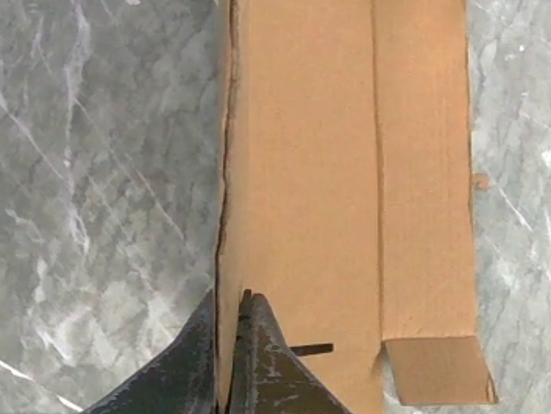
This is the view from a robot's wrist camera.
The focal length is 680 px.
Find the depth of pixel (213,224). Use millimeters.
305 mm.
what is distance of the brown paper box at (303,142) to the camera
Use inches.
12.1 in.
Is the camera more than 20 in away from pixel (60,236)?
No.
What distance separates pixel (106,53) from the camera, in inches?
11.8 in.
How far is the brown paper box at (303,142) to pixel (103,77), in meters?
0.093 m.
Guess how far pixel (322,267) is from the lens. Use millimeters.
306 mm.
